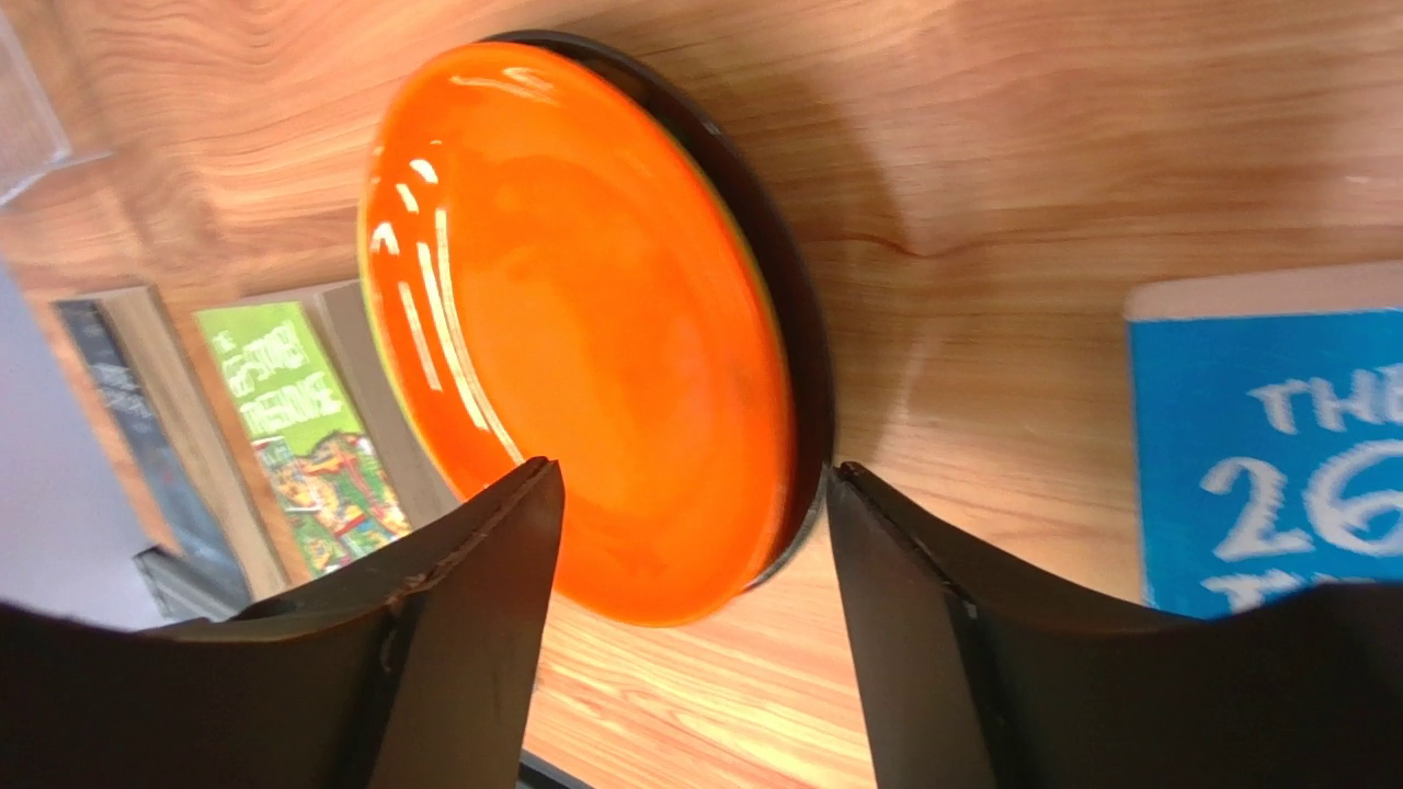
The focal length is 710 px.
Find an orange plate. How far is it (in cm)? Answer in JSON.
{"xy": [578, 328], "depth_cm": 19.0}
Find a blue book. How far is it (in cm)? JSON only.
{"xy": [1267, 444], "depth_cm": 10.4}
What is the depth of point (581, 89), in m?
0.14
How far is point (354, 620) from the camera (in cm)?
6.6
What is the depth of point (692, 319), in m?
0.16
